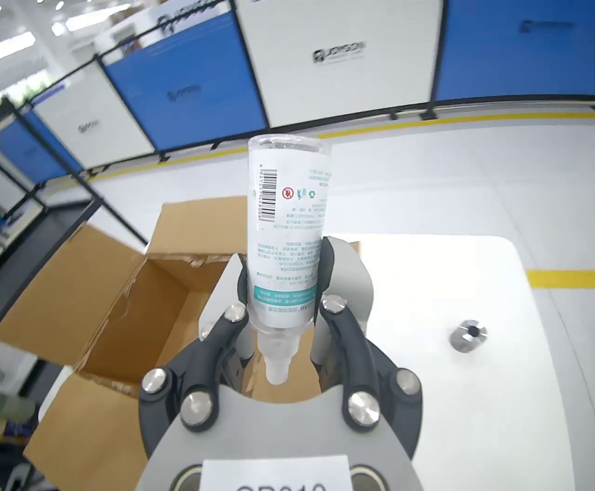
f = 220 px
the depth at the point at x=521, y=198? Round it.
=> I'd estimate 1.2 metres.
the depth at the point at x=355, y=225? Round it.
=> I'd estimate 1.4 metres.
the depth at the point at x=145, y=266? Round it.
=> I'd estimate 0.4 metres.
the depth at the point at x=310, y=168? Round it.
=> I'd estimate 0.1 metres.
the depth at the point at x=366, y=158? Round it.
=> I'd estimate 1.8 metres.
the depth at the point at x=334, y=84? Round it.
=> I'd estimate 1.9 metres.
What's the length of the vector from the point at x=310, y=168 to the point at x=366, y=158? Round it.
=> Around 1.9 metres, point to point.
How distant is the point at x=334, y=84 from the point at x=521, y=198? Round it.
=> Roughly 1.7 metres in a straight line.
